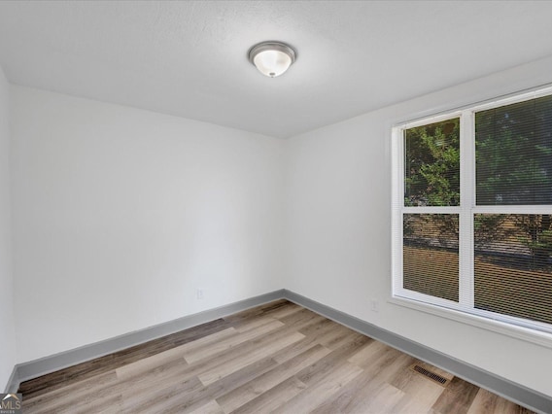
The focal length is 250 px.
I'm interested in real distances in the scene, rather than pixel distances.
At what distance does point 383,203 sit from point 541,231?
1.17 metres

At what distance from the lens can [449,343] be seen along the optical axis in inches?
87.4

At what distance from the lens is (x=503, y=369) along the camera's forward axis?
6.37 ft

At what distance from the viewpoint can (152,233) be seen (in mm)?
2712

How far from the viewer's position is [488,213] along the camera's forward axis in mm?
2094

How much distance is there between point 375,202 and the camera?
275 centimetres

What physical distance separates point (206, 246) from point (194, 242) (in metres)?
0.17

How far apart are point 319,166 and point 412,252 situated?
1550 mm

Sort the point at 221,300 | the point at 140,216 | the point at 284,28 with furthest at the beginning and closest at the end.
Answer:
the point at 221,300 → the point at 140,216 → the point at 284,28

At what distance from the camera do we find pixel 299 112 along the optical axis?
110 inches

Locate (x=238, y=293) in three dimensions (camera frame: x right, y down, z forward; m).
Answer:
(-0.53, 1.21, 3.44)

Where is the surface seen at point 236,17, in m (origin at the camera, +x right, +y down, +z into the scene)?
(-0.22, -1.05, 1.36)

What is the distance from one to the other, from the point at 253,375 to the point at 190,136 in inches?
104

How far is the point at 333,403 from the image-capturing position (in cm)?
186

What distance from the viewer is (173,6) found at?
1.28 m

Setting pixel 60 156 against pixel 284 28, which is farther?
pixel 60 156

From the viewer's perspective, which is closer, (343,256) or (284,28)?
(284,28)

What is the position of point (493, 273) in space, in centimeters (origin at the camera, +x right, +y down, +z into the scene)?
(181, 55, 209)

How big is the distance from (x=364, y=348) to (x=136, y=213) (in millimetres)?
2792

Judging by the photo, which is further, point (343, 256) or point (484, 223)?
point (343, 256)

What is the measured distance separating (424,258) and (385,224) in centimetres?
48

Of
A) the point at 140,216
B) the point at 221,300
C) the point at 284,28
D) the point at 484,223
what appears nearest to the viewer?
the point at 284,28

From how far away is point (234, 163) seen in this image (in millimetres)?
3418
